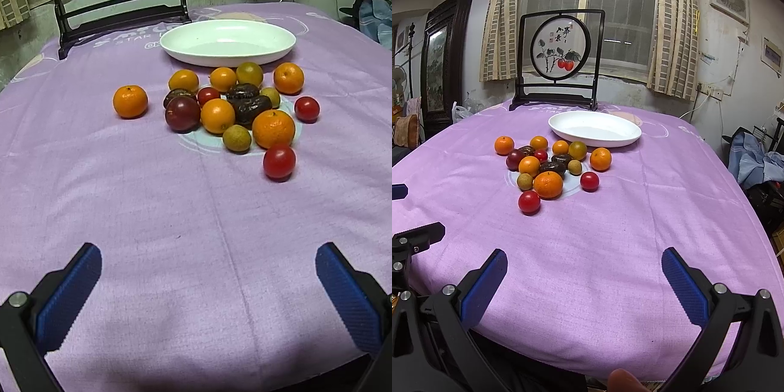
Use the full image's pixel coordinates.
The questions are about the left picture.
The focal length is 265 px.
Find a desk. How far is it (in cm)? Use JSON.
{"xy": [164, 222], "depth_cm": 21.0}
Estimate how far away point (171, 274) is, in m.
0.18
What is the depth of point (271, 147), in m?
0.23
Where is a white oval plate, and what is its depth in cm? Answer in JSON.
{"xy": [268, 54], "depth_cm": 37.1}
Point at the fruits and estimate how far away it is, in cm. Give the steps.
Pixel: (229, 107)
Edges: (217, 98), (217, 134)
Size in the image = 134 − 98 = 36 px
Actual size ≈ 3.9 cm
Distance from the camera = focal length × actual size / size in the image = 265 × 3.9 / 36 = 28.7 cm
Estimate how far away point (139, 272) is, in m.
0.18
